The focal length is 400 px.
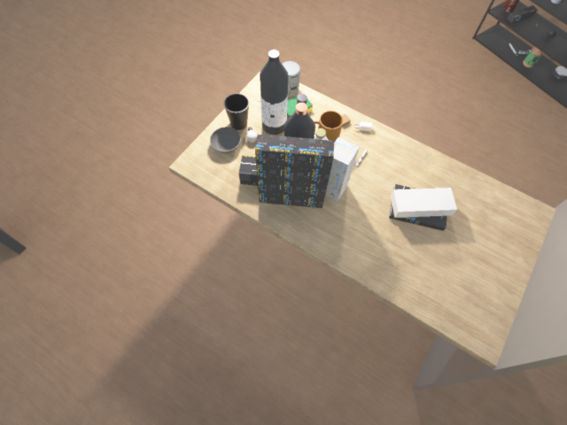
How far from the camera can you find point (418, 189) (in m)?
1.22

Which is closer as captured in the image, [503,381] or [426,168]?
[426,168]

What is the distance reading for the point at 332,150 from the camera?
101.7cm

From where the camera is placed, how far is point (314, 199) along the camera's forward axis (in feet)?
3.98

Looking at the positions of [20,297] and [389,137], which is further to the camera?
[20,297]

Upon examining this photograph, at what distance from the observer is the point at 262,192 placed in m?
1.20

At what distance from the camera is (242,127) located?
138.3cm

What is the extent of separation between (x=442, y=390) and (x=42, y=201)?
2.11m

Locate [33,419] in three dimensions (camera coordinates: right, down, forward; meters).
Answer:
(-1.009, 0.834, 1.600)

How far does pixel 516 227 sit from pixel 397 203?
391 mm

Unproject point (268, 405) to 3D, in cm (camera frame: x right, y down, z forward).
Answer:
(-6.0, 79.9, 163.7)

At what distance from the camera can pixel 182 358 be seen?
67.56 inches

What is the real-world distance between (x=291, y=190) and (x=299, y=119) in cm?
21.8

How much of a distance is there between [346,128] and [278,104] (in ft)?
0.94

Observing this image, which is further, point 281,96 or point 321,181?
point 281,96

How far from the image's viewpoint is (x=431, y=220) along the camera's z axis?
4.004ft

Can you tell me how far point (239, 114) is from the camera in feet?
4.30
